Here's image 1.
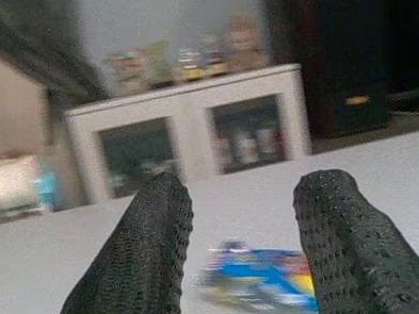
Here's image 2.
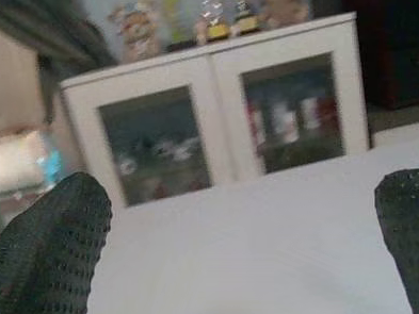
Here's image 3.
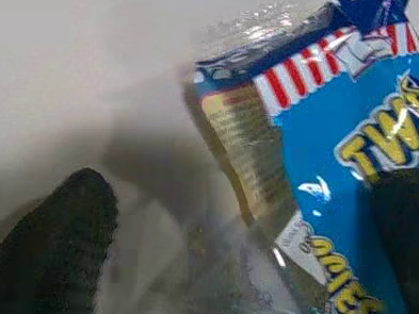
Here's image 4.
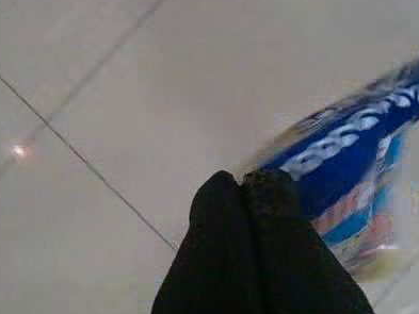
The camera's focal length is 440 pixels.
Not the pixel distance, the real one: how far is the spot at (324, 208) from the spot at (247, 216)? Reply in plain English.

The spot at (324, 208) and the spot at (247, 216) sit about 0.048 m from each other.

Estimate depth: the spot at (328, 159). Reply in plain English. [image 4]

Measured from the camera, the spot at (328, 159) is 0.113 m away.

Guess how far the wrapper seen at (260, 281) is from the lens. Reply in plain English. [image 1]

The wrapper seen at (260, 281) has a depth from the camera of 0.389 m.

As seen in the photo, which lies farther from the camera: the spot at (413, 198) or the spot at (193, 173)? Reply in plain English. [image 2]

Of the spot at (413, 198) and the spot at (193, 173), the more remote from the camera is the spot at (193, 173).

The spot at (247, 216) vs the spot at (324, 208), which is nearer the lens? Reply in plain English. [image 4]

Between the spot at (247, 216) and the spot at (324, 208), the one that comes first in depth is the spot at (247, 216).

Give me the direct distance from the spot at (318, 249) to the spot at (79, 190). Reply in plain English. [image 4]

The vector from the spot at (318, 249) to the spot at (79, 190) has a length of 0.650 m.

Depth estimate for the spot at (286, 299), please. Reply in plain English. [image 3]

From the lens, the spot at (286, 299) is about 0.097 m away.

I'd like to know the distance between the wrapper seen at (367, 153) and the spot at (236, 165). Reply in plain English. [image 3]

Taking depth into account, the wrapper seen at (367, 153) and the spot at (236, 165) are 0.031 m apart.

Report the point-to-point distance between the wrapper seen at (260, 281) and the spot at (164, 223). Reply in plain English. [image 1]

distance from the wrapper seen at (260, 281) to the spot at (164, 223) is roughly 0.333 m

